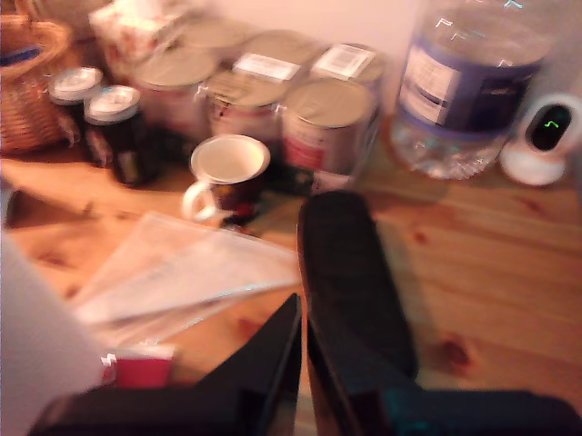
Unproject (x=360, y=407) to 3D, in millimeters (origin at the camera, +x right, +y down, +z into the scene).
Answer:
(10, 30, 67)

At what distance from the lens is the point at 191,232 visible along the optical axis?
0.497 meters

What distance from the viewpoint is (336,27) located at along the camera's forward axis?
0.605 meters

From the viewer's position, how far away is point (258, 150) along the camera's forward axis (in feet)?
1.589

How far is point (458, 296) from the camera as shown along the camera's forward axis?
0.448 meters

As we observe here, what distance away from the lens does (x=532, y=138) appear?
53.5 centimetres

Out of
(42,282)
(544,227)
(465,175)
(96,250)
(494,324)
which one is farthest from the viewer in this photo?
(465,175)

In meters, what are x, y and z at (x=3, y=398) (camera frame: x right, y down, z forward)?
(-0.175, 0.106, 0.243)

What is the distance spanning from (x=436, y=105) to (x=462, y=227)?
0.506 feet

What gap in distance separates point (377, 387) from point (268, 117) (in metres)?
0.446

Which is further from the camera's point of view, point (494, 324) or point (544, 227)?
point (544, 227)

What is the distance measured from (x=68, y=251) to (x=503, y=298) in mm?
489

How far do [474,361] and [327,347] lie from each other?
361mm

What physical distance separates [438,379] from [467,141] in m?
0.292

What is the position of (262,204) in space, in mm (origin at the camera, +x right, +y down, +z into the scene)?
(-45, -20, 537)

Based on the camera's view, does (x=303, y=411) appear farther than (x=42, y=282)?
Yes

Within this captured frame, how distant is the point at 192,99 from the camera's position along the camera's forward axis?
516 millimetres

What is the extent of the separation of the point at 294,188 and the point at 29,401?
1.171 ft

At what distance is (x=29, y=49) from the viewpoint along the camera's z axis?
0.631 m

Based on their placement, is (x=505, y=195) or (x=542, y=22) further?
(x=505, y=195)

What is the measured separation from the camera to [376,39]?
1.963 ft

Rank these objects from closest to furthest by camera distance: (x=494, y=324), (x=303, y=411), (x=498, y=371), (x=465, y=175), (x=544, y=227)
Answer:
(x=303, y=411)
(x=498, y=371)
(x=494, y=324)
(x=544, y=227)
(x=465, y=175)

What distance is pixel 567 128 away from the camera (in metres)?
0.508
